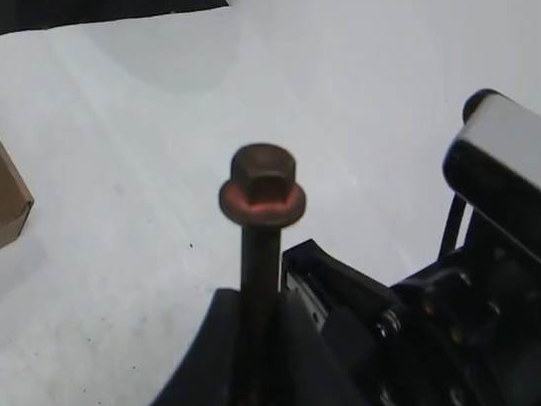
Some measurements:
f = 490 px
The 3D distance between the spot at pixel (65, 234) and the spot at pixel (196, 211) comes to 12.9 cm.
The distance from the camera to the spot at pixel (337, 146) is 65.7 cm.
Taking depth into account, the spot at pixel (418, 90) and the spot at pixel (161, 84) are 29.8 cm apart.
